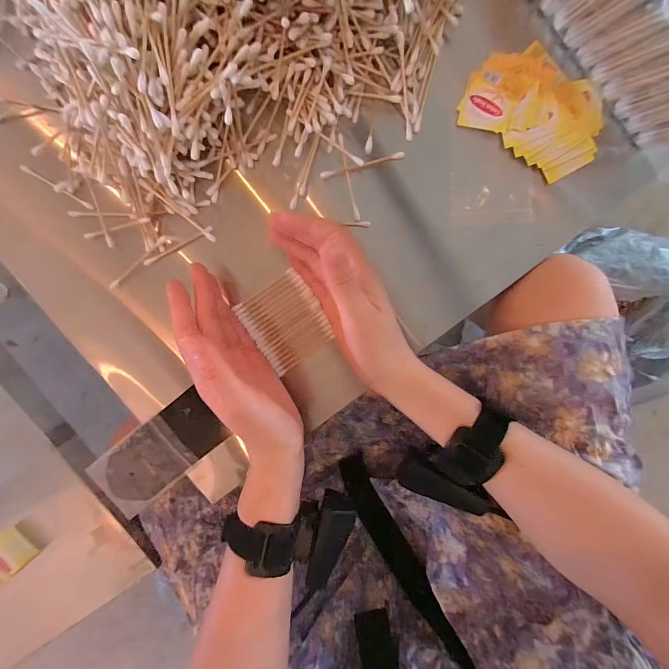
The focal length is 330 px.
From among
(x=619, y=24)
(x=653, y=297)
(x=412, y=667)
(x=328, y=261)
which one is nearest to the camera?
(x=328, y=261)

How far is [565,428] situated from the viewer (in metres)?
0.253

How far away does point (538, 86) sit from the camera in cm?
25.6

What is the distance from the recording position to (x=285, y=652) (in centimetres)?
24.4

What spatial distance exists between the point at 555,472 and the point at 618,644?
0.141m

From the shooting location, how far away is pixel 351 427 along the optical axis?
37.2 centimetres

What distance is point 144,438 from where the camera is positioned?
0.314 metres

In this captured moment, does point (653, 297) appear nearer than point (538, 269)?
No

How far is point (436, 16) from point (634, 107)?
16.8cm

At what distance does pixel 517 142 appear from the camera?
26.5 cm

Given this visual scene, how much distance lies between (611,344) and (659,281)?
587 mm

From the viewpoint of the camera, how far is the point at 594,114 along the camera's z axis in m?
0.262

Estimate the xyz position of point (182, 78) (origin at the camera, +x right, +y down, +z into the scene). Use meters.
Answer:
(-0.102, -0.172, 0.218)

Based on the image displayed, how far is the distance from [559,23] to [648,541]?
0.372 metres

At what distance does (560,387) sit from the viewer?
25.2cm

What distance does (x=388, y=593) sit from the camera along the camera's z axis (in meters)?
0.343

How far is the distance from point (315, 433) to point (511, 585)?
21.9cm

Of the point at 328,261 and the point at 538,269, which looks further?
the point at 538,269

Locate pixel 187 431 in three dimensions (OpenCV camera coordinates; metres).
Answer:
(-0.142, 0.094, 0.314)

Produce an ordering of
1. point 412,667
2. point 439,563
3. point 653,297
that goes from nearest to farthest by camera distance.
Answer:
point 412,667
point 439,563
point 653,297

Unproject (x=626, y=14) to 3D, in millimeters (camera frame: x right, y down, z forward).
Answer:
(196, -215, 218)

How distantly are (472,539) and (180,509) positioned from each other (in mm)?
297
